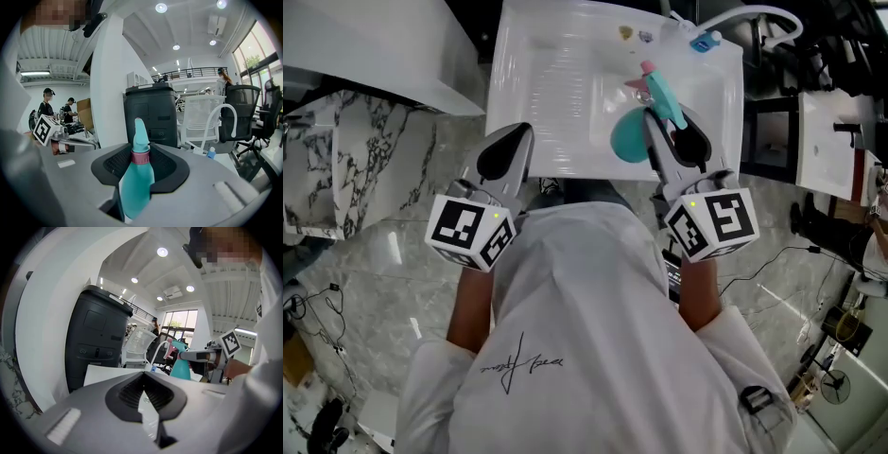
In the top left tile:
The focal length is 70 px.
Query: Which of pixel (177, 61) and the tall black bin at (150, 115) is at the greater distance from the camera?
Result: pixel (177, 61)
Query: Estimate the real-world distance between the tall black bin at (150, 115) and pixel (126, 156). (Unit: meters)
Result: 0.566 m
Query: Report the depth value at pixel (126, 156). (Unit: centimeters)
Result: 8.3 cm
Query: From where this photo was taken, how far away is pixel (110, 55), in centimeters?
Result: 50.0 cm
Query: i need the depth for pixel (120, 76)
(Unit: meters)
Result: 0.635 m
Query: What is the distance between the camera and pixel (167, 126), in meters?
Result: 0.609 m
